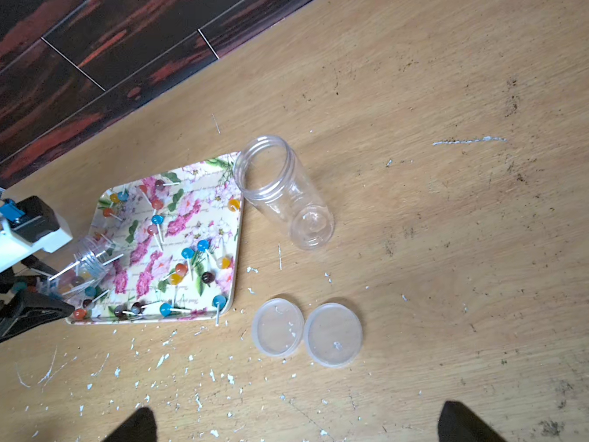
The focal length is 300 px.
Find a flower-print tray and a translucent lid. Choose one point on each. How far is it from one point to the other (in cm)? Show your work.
Flower-print tray: at (195, 195), depth ≈ 42.7 cm
Translucent lid: at (332, 327), depth ≈ 28.4 cm
Offset across the image ≈ 23.1 cm
Depth offset = 42.7 - 28.4 = 14.3 cm
Total distance = √(offset across the image² + depth offset²) = √(23.1² + 14.3²) = 27.2 cm
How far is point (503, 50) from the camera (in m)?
0.31
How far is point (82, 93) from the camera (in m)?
0.58
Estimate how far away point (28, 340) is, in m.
0.48
